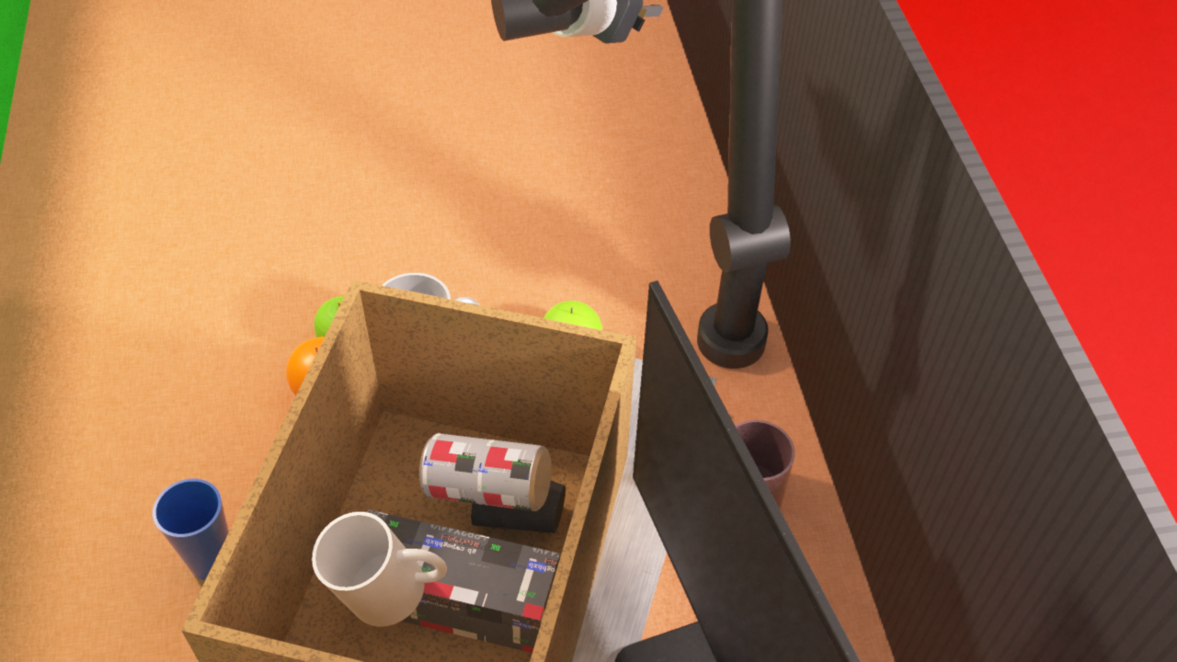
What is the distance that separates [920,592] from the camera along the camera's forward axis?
4.909 ft

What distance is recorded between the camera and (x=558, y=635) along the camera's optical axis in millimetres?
1067

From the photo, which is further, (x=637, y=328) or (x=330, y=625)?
(x=637, y=328)

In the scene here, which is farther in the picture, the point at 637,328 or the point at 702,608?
the point at 637,328

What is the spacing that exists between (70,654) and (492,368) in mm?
514

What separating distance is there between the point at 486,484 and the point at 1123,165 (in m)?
2.089

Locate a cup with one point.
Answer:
(189, 516)

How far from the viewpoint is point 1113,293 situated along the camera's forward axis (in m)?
2.511

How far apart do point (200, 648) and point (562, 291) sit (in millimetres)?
669

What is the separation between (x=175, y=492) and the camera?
4.044 ft

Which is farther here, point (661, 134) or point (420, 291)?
point (661, 134)

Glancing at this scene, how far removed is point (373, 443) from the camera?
1.391 m

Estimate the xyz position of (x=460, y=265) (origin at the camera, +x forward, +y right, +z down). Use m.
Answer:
(1.568, -0.165, -0.085)

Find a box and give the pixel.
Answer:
(479,584)

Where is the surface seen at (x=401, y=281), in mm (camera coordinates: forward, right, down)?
(1423, -218, -57)

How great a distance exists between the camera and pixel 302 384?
1174mm

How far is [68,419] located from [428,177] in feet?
1.827

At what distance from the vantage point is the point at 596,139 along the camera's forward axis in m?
1.720

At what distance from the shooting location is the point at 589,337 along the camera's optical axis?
1.218 metres
